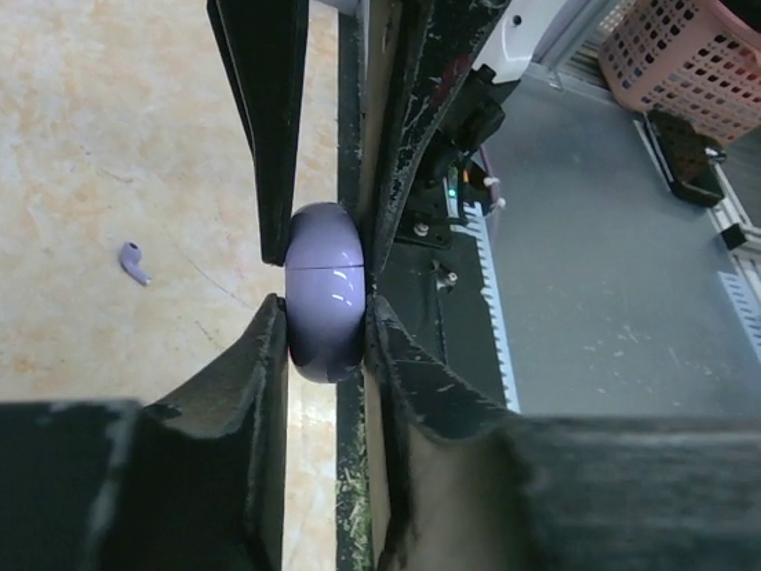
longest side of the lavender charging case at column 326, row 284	4.6 cm
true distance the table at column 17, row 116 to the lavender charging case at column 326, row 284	40.0 cm
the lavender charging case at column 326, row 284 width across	1.9 cm
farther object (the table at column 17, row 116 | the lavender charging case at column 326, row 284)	the table
